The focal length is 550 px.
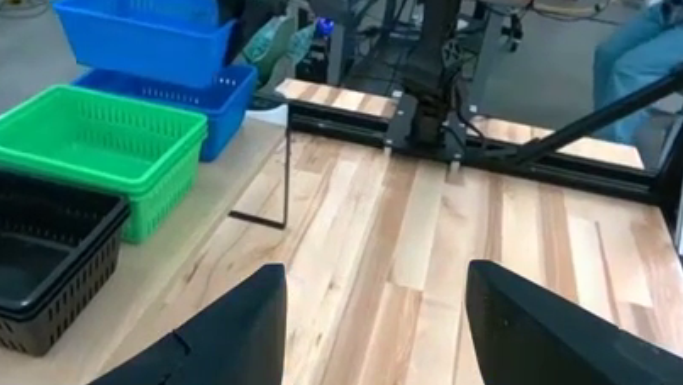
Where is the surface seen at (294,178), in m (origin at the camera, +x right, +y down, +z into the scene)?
(-0.069, -0.019, 0.783)

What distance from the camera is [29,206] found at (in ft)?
1.303

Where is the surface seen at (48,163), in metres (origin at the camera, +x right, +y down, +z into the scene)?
(-0.211, -0.021, 0.387)

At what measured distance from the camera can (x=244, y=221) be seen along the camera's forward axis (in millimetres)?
695

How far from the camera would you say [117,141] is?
497 millimetres

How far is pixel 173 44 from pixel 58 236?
19.4 centimetres

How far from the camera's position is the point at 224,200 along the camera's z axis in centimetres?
49.2

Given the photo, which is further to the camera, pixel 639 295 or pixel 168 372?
pixel 639 295

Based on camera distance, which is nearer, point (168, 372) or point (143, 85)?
point (168, 372)

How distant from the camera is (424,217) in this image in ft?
2.430

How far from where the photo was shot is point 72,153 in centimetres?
49.7

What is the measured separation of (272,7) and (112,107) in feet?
0.553

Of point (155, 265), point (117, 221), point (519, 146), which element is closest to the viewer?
point (117, 221)

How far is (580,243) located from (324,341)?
38.4cm

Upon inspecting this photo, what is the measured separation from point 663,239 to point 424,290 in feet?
1.212

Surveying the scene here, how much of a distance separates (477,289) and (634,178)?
85.6cm

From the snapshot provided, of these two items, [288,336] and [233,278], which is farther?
[233,278]

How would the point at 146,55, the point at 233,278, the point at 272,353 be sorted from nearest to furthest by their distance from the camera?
the point at 272,353 → the point at 146,55 → the point at 233,278

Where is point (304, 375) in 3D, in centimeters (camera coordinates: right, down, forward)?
(-3.6, 17.4, 52.0)

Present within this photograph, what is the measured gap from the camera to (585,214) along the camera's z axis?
78.7 centimetres

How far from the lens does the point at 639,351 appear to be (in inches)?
2.70

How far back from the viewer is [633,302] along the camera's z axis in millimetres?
649

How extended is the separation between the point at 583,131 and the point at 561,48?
2.920m
